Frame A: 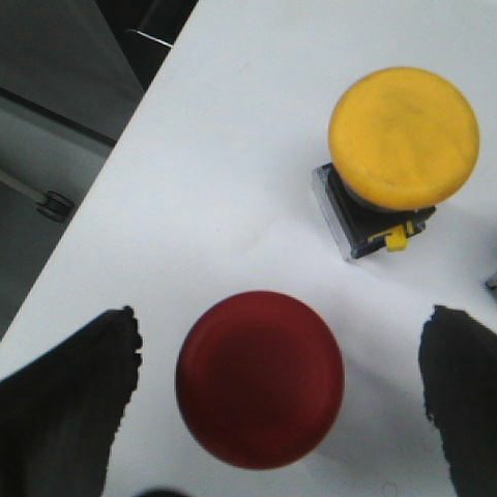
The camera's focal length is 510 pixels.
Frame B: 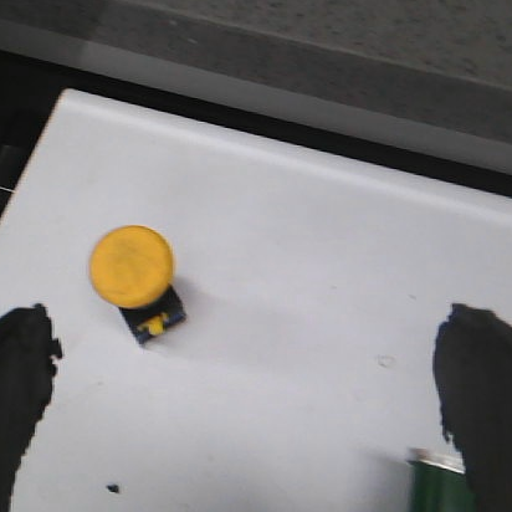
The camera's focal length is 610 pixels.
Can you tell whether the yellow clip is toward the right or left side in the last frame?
left
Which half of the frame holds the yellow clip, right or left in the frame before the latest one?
right
